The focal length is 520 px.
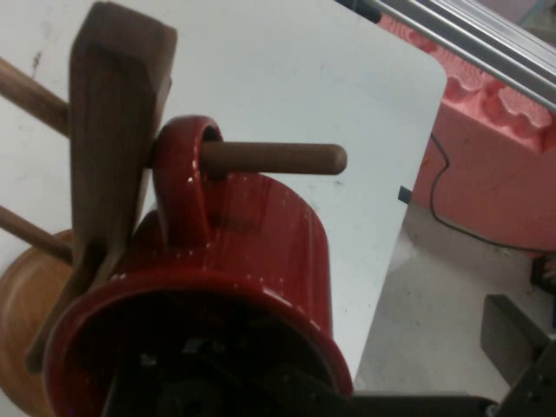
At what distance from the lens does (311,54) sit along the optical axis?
0.58m

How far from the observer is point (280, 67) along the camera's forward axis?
1.826ft

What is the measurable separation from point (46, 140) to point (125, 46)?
1.145ft

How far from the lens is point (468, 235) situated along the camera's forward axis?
4.396 ft

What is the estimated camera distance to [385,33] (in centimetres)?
62.5

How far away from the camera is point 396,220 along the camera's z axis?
1.725ft

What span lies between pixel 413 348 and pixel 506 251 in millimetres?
390

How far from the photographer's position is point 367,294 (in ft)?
1.57

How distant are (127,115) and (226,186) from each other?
0.05 m

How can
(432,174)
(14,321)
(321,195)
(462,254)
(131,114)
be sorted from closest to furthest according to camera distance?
1. (131,114)
2. (14,321)
3. (321,195)
4. (432,174)
5. (462,254)

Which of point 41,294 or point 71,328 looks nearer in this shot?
point 71,328

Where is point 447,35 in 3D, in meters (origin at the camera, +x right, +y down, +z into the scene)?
(0.258, -0.263, 0.807)

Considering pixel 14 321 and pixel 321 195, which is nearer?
pixel 14 321

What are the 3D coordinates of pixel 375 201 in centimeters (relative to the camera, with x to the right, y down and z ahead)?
(9.7, -0.7, 52.6)

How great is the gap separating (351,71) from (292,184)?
0.17 m

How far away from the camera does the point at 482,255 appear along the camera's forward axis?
1340 mm

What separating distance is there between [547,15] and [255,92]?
1.65m

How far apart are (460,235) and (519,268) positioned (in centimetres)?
17.8

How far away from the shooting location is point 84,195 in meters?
0.18

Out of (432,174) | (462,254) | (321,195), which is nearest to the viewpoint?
(321,195)

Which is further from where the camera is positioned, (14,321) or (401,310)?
(401,310)

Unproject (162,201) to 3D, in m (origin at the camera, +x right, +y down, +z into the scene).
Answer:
(-0.035, -0.002, 0.159)

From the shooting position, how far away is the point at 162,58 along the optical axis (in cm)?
13.7
